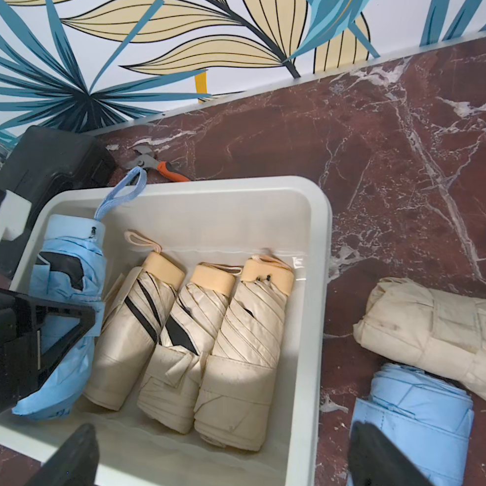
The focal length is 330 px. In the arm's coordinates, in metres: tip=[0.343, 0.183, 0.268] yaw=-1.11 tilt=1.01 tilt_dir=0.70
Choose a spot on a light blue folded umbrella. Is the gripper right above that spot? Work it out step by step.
Light blue folded umbrella: at (66, 275)
Going straight down, the gripper lands at: (297, 443)
Error right in the image: about -0.190 m
Error up in the image: about 0.121 m
Image right, in the arm's axes = (cos(yaw), sin(yaw)) = (cos(-1.11), sin(-1.11)) = (0.445, -0.896)
Image up, in the arm's axes = (-sin(yaw), cos(yaw)) = (0.896, 0.445)
Move = error right * image right + error up * image up = -0.190 * (0.445, -0.896) + 0.121 * (0.896, 0.445) = (0.024, 0.224) m
Goal = tip + move = (0.343, 0.183) + (0.024, 0.224) = (0.367, 0.407) m
Length of the move = sqrt(0.024^2 + 0.224^2) = 0.225 m
Lined up (within 0.02 m)? 0.225 >= 0.02, so no
